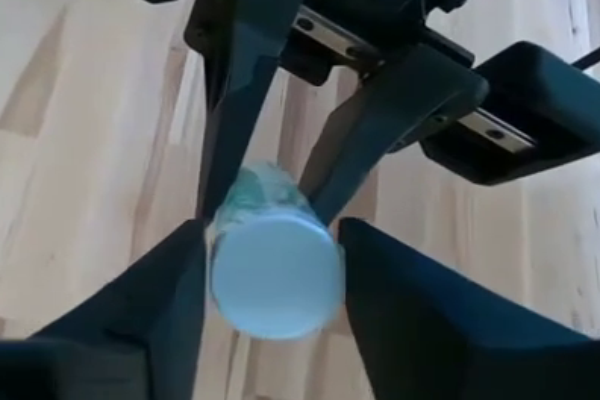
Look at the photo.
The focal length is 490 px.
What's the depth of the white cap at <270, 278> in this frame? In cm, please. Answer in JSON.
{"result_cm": 9.6}
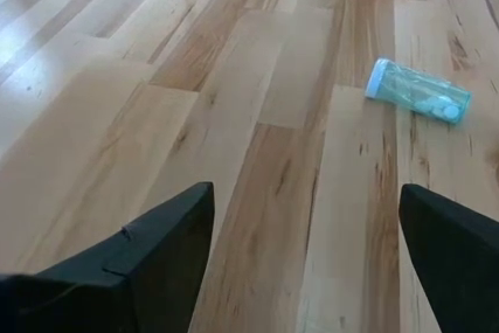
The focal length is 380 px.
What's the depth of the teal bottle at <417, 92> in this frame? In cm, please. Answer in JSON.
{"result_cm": 24.2}
